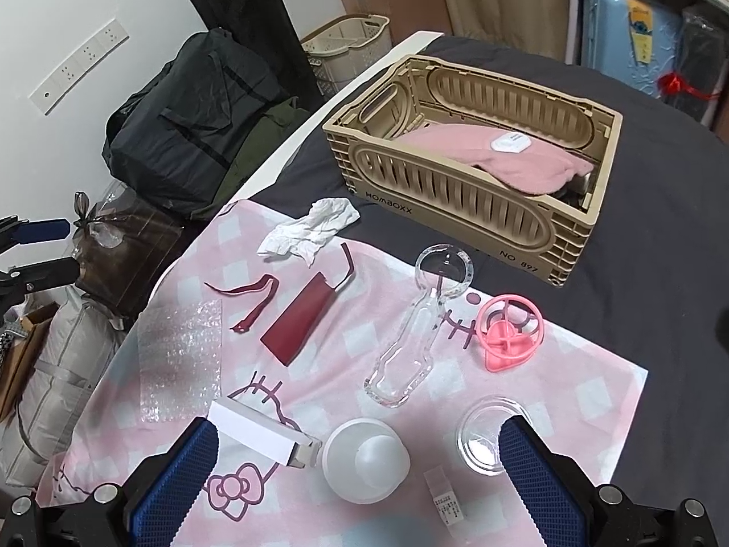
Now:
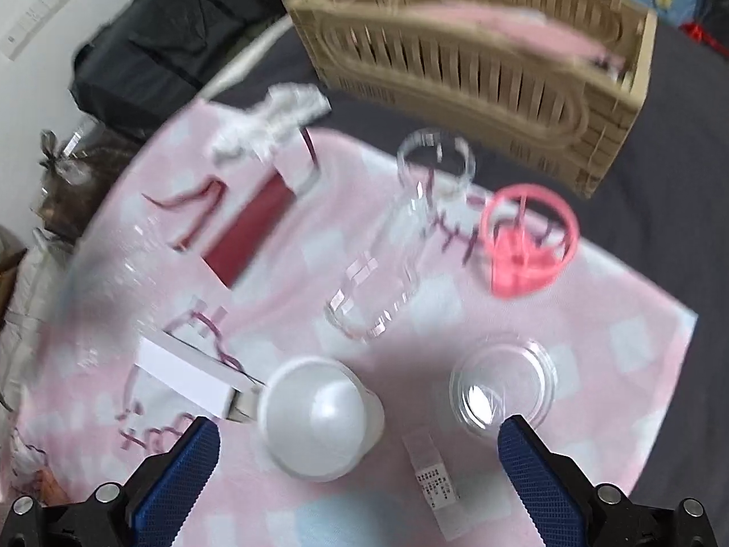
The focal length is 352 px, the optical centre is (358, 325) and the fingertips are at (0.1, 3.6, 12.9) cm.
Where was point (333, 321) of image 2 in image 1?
[370, 392]
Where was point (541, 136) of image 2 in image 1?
[522, 245]
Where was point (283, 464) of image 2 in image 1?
[338, 496]
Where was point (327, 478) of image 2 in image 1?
[369, 504]
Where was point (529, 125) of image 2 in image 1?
[514, 237]
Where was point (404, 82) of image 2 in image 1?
[419, 201]
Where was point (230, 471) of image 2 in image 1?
[288, 506]
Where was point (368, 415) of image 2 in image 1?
[400, 458]
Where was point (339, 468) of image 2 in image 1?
[379, 496]
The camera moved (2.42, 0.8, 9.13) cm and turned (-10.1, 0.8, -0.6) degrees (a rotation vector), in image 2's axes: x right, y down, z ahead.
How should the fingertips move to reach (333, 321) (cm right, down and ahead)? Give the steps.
Match in image 1: (370, 392)
Lens distortion: small
With the camera's turn undone = (370, 392) rotated by (10.1, -0.8, 0.6) degrees = (365, 329)
Parallax in x = 365 - 333 = 32 px
Pixels from centre = 365 - 358 = 7 px
Depth = (focal length * move right - pixels from centre * move ahead) / parallax = (352 * 2.42 - 7 * 9.13) / 32 = (851.84 - 63.91) / 32 = 787.93 / 32 = 24.6 cm
Right of the camera = (x - centre x) * depth / focal length = (333 - 358) * 24.6 / 352 = -1.7 cm
Down from the camera = (y - centre y) * depth / focal length = (321 - 325) * 24.6 / 352 = -0.3 cm
From the fingertips = (right, down, depth) - fingertips = (-1.7, -0.3, 24.6) - (0.1, 3.6, 12.9) = (-1.8, -3.9, 11.7) cm
Between the fingers? no
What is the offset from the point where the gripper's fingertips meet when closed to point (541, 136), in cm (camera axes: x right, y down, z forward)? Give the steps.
Match in image 1: (522, 245)
Lens distortion: too large to triangulate
Depth by eye ≈ 20.6 cm
Right of the camera ≈ 13.5 cm
Down from the camera ≈ -13.9 cm
From the fingertips = (right, down, depth) - fingertips = (13.5, -13.9, 20.6) - (0.1, 3.6, 12.9) = (13.4, -17.5, 7.7) cm
Between the fingers? no
